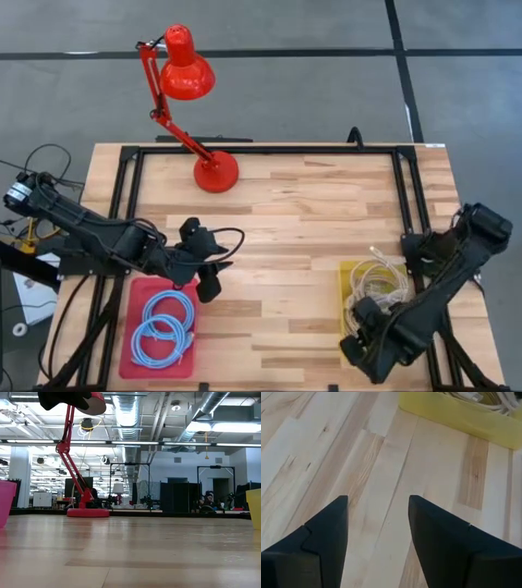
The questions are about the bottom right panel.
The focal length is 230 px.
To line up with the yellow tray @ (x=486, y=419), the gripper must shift right.
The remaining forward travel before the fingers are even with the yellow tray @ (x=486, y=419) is 11.8 inches.
